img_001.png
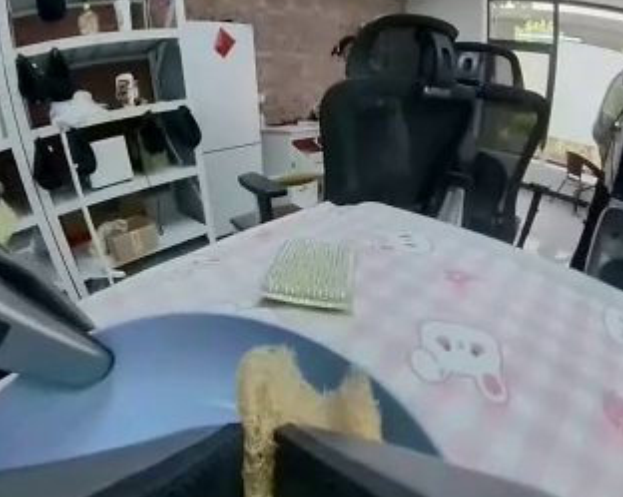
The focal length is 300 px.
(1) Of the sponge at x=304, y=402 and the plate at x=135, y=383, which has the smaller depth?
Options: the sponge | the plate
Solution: the sponge
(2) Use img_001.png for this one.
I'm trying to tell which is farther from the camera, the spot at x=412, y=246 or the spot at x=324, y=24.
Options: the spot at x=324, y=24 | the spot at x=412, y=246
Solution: the spot at x=324, y=24
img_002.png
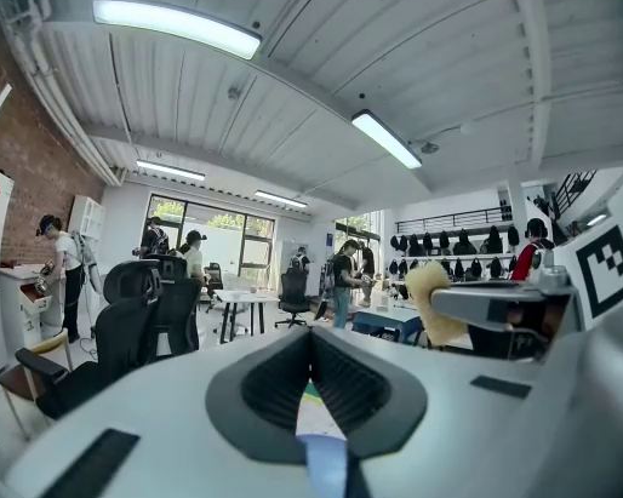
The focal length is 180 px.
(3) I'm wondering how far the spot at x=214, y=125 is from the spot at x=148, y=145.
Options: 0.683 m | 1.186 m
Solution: 1.186 m
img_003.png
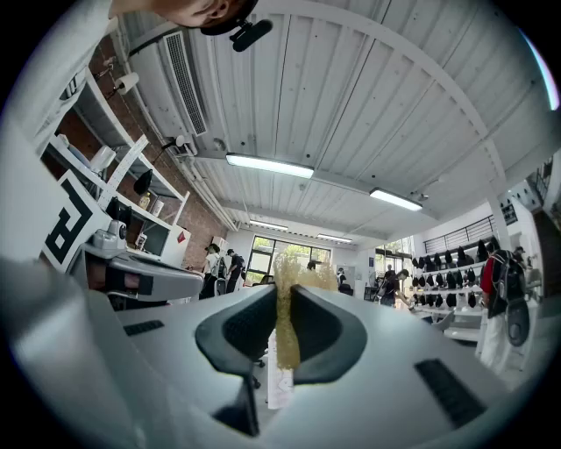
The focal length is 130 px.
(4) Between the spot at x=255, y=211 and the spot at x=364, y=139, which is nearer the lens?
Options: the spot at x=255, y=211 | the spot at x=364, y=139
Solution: the spot at x=364, y=139
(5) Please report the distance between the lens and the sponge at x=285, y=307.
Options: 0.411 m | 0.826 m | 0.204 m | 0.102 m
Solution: 0.102 m
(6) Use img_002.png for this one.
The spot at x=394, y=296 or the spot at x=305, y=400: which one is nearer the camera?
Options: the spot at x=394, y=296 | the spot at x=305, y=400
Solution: the spot at x=305, y=400
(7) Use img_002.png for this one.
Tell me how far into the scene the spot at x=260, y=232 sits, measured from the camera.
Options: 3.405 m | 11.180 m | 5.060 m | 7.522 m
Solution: 5.060 m
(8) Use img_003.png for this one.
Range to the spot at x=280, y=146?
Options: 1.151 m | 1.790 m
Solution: 1.790 m
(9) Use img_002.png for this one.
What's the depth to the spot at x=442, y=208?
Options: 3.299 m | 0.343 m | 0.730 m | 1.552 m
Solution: 3.299 m
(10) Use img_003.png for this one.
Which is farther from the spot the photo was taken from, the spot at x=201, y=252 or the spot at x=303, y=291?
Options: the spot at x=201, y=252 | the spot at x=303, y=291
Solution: the spot at x=201, y=252
